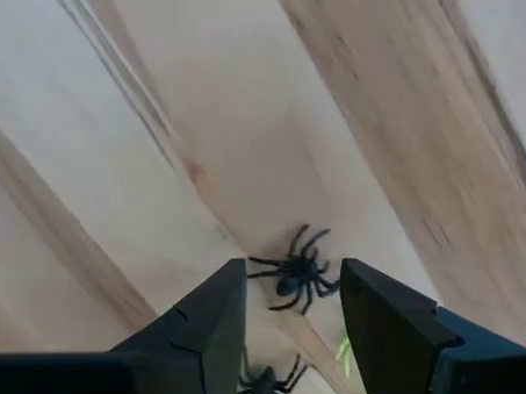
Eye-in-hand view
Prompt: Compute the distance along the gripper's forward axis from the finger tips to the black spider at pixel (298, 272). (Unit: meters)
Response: 0.017 m

